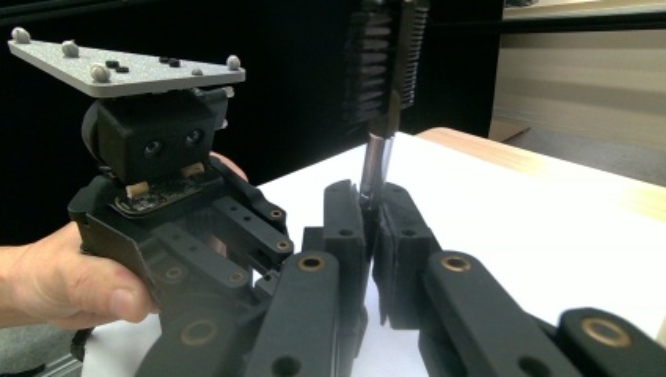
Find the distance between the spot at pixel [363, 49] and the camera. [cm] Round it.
About 8 centimetres.
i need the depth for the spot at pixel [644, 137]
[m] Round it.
Its depth is about 1.18 metres.
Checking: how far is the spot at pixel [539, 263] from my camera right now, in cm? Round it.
30 centimetres from the camera.
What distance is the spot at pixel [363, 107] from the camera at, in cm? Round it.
Maybe 8 centimetres.
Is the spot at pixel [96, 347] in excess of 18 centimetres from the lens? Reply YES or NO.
YES
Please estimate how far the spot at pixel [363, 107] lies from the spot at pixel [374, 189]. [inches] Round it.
It comes to 1 inch.
